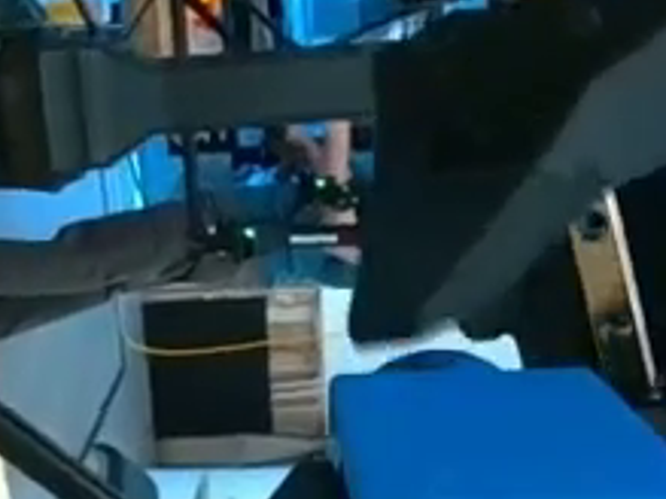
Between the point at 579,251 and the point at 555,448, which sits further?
the point at 579,251

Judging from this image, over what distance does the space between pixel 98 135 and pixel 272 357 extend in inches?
179.80

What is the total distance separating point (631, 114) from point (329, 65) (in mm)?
398

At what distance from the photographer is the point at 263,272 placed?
6.793 ft

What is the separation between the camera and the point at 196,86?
1.779ft

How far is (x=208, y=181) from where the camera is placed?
83.20 inches

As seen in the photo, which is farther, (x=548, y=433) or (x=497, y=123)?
(x=497, y=123)

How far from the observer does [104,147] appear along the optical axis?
0.535 meters

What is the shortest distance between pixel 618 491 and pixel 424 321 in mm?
45

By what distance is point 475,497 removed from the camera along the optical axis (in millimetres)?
86

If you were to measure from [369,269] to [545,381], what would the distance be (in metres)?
0.036

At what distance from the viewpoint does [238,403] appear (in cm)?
505.7

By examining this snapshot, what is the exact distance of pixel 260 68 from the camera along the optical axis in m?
0.544

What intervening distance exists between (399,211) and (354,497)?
0.072 m

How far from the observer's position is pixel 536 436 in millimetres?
100

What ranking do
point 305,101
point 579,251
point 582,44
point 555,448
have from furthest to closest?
1. point 305,101
2. point 579,251
3. point 582,44
4. point 555,448

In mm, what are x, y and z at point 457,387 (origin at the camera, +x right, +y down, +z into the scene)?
(14, 16, 115)

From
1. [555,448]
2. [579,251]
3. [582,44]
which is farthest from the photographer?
[579,251]

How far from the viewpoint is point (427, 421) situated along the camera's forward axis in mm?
104

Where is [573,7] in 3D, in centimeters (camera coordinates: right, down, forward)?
(3.9, -3.9, 16.8)

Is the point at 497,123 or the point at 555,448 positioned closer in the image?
the point at 555,448

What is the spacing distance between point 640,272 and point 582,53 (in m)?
0.050

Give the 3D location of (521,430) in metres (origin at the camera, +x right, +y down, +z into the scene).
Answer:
(0.019, 0.019, 0.101)
